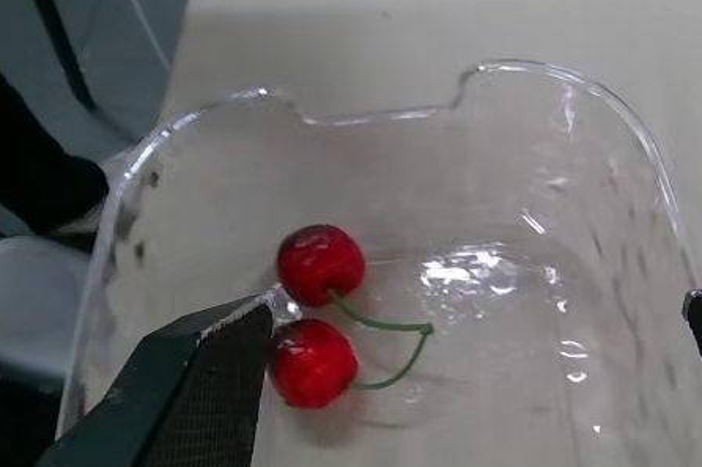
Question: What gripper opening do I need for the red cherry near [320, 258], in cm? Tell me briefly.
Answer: Best guess: 2.9 cm.

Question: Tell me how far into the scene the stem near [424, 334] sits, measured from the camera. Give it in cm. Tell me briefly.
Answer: Close to 22.2 cm.

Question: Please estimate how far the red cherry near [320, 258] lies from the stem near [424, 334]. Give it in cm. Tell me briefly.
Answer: Roughly 4.6 cm in a straight line.

